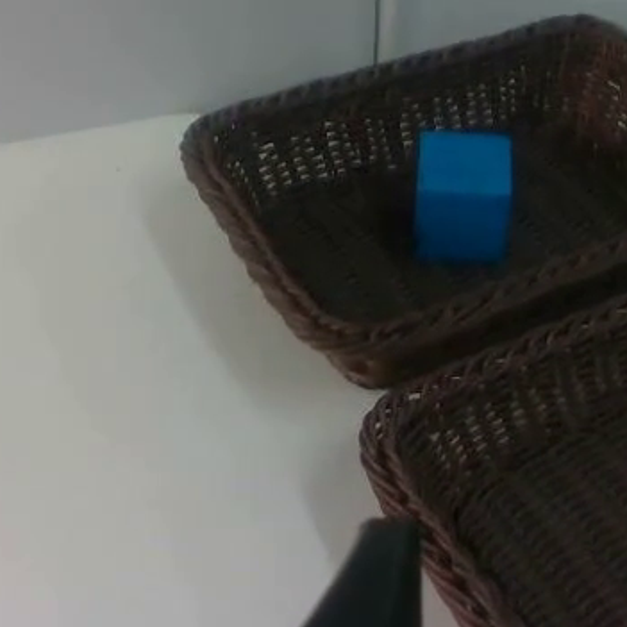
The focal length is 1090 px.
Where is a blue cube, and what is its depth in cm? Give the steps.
Pixel: (463, 183)
Edge pixels: (459, 260), (467, 132)
Apparent size = √((467 − 459)² + (260 − 132)²) = 128 px
Physical size ≈ 6.9 cm
Distance = focal length × physical size ÷ apparent size = 1090 × 6.9 ÷ 128 = 58.8 cm
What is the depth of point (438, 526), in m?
0.43
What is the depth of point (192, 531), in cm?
49.1
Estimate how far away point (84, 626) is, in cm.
45.7
